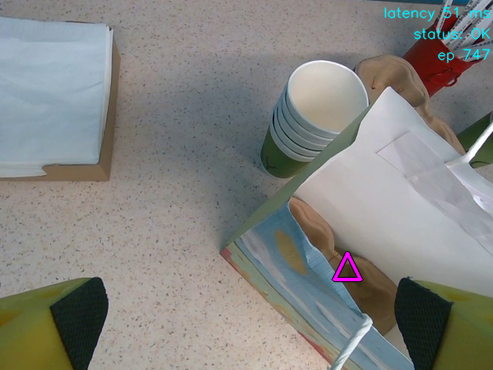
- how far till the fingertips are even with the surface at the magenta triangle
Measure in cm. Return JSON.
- {"answer_cm": 21.8}
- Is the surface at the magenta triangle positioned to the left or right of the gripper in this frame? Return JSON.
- {"answer": "right"}
